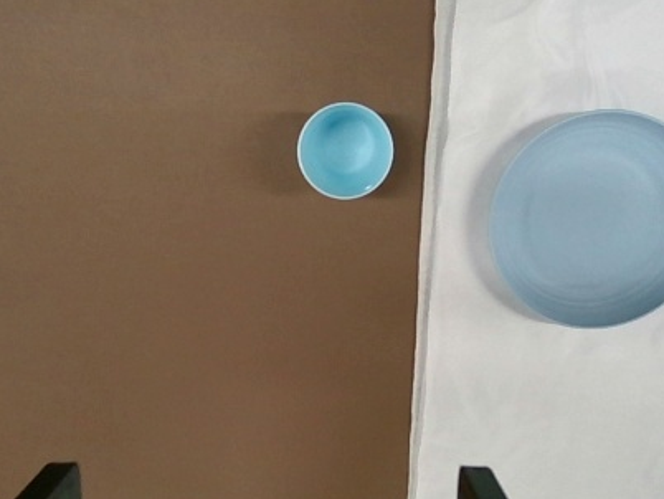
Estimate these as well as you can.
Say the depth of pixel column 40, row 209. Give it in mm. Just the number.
601
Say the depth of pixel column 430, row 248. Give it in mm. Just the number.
605
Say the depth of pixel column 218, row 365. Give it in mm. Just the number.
628
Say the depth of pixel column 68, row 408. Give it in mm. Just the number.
638
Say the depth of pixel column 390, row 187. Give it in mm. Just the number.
595
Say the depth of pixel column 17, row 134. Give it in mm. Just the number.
587
